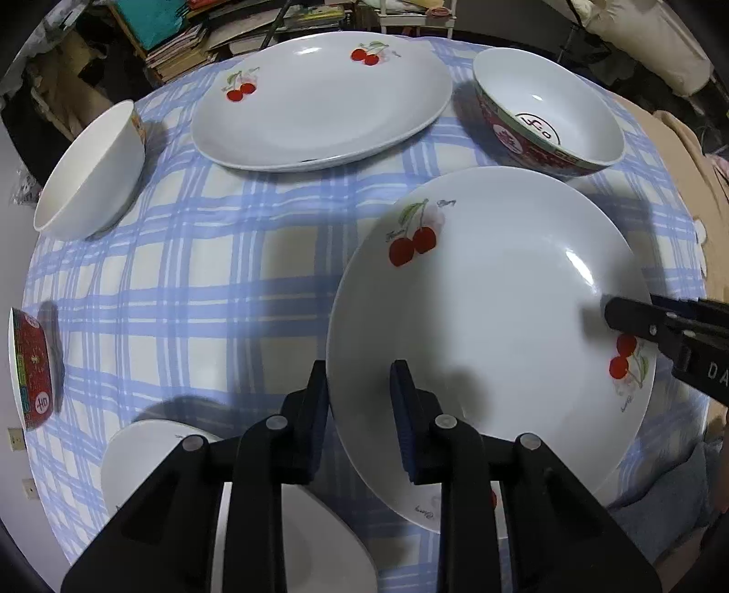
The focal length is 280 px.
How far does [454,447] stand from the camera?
63 millimetres

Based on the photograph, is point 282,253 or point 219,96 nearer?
point 282,253

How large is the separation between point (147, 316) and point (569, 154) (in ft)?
0.833

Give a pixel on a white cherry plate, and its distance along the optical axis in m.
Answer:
(492, 329), 0.130 m

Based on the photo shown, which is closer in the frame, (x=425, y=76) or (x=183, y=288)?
(x=183, y=288)

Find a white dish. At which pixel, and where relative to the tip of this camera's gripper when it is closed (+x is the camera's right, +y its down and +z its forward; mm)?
(151, 456), offset (-113, 51, -30)

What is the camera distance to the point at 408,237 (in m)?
0.128

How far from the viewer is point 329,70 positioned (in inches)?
7.35

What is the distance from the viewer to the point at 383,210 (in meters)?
0.143

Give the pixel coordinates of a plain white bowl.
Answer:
(91,173)

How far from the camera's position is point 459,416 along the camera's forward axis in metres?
0.122

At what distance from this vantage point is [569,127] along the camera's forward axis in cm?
14.4

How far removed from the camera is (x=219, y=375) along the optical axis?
0.430ft

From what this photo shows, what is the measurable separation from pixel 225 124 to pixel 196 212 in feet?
0.267

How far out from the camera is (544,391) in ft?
0.398

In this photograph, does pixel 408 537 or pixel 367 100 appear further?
pixel 367 100

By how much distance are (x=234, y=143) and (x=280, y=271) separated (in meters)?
0.110

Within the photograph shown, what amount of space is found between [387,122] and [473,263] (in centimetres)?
10.9

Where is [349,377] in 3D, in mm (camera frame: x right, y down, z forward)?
(-5, 33, 111)

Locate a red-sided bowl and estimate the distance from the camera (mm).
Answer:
(546, 114), 149 mm

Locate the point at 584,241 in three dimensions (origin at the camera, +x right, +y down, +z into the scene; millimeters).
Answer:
(128, -31, 121)
